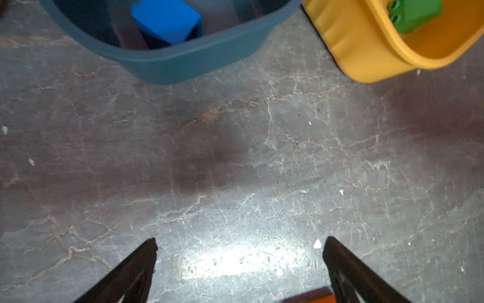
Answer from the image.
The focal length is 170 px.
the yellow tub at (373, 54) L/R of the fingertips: right
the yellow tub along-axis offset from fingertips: 4 inches
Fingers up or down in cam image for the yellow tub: up
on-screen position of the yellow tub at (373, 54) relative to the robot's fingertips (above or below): above
